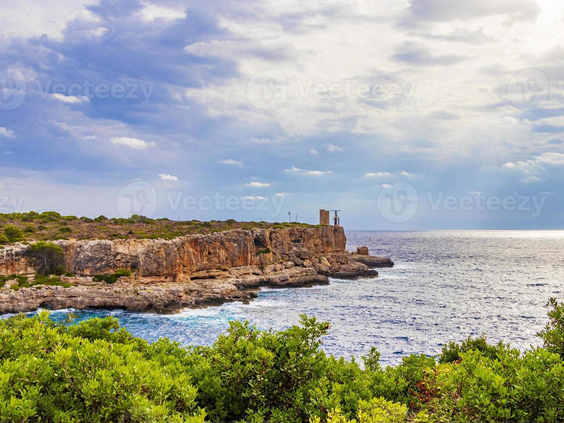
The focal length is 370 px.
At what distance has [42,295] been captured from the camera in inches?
2028

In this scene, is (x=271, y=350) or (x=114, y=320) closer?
(x=271, y=350)

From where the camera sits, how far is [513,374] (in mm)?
7167

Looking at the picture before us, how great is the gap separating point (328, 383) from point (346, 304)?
179ft

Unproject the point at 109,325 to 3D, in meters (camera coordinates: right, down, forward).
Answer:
(-5.29, 3.55, 11.71)

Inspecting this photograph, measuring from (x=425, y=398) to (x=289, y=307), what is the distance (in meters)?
50.3

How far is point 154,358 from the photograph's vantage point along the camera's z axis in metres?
9.73

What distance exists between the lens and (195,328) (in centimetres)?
4605

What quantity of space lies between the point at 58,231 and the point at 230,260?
108 feet

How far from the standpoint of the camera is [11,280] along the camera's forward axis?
54.8 meters

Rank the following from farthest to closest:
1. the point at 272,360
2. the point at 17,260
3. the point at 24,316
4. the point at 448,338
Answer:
1. the point at 17,260
2. the point at 448,338
3. the point at 24,316
4. the point at 272,360

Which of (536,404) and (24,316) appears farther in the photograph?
(24,316)

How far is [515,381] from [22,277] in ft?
213

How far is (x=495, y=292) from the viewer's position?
72682mm

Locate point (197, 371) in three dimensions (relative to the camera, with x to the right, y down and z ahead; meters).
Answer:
(-2.00, 3.83, 8.89)

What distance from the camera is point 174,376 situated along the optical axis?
26.8 ft

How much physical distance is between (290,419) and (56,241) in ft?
221

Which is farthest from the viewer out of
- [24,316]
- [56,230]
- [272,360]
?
[56,230]

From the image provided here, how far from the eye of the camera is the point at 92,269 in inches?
2385

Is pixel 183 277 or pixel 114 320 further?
pixel 183 277

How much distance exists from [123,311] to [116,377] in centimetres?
5258

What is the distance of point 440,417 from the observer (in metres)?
6.82

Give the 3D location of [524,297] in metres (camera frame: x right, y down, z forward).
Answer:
(45.69, 16.21, 67.30)
